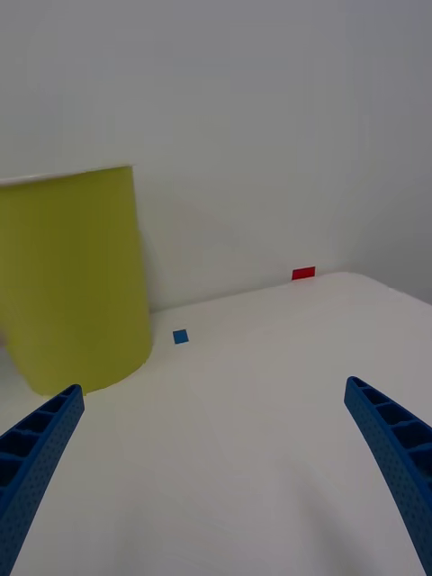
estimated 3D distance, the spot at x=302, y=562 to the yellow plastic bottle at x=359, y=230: Yellow plastic bottle not found.
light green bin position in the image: x=73, y=280
